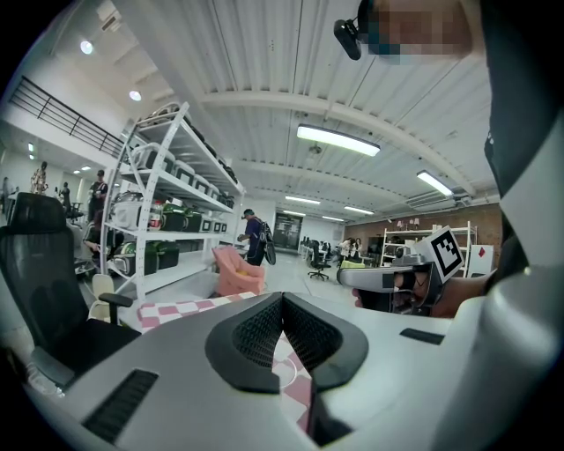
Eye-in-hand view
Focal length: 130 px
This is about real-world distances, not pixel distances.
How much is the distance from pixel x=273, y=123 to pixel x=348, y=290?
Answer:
3.90 m
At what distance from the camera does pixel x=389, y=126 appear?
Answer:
1.24 m
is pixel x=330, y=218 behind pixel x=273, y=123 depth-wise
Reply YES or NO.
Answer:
YES
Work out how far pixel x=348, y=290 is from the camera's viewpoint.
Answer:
2.97 m
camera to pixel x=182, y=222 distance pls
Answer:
1.17 m
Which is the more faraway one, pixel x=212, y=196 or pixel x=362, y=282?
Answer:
pixel x=212, y=196
